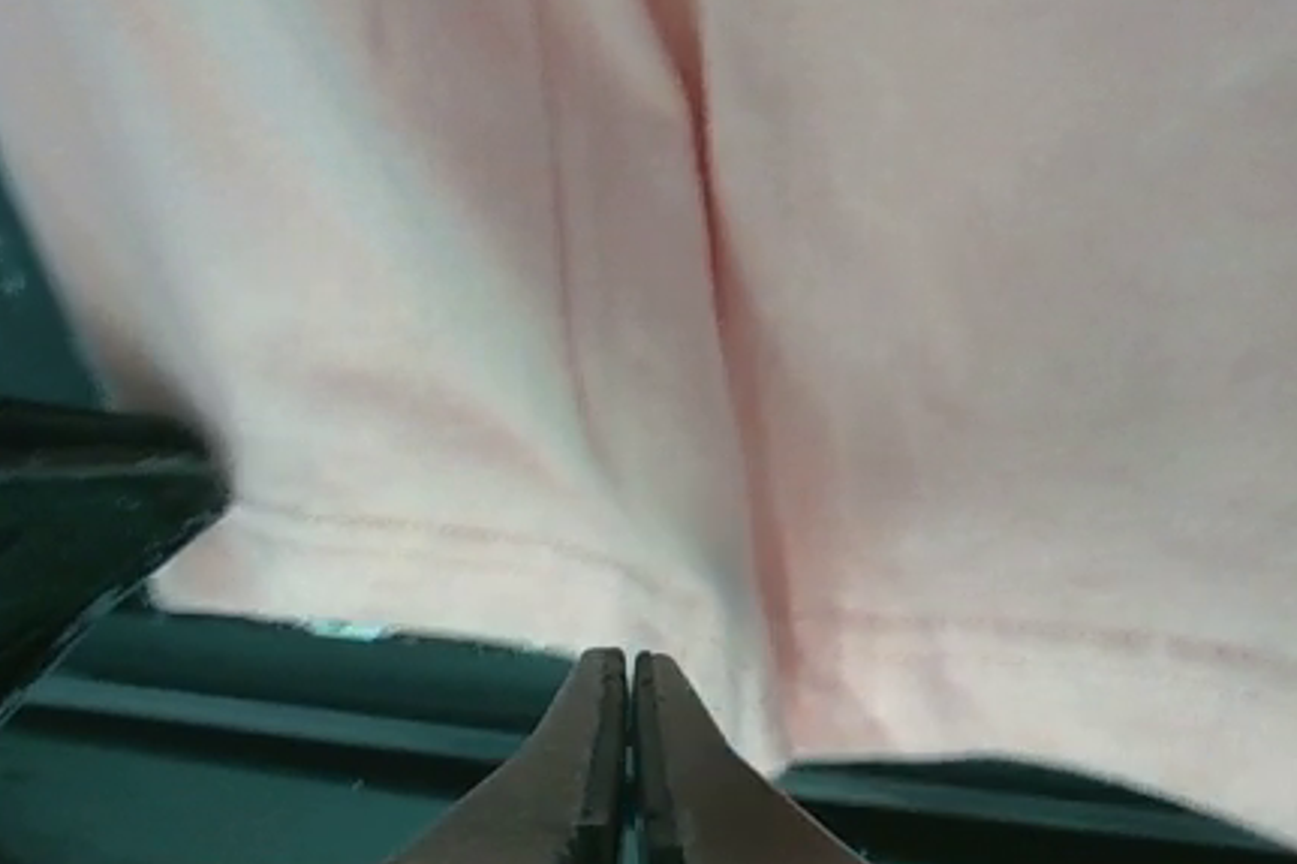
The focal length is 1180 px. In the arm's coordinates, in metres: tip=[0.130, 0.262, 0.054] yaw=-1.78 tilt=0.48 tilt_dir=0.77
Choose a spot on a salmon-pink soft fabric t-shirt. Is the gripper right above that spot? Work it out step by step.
Salmon-pink soft fabric t-shirt: pixel (961, 275)
Where the gripper would land: (725, 529)
Error right in the image ≈ 0.028 m
Error up in the image ≈ 0.043 m
Image right, in the arm's axes = (cos(yaw), sin(yaw)) = (cos(-1.78), sin(-1.78)) = (-0.208, -0.978)
Image up, in the arm's axes = (-sin(yaw), cos(yaw)) = (0.978, -0.208)
Move = error right × image right + error up × image up = 0.028 × (-0.208, -0.978) + 0.043 × (0.978, -0.208) = (0.036, -0.036) m
Target = tip + move = (0.130, 0.262) + (0.036, -0.036) = (0.166, 0.226) m
Length of the move = √(0.036² + (-0.036)²) = 0.051 m
Lined up (within 0.02 m)? 0.051 ≥ 0.02, so no
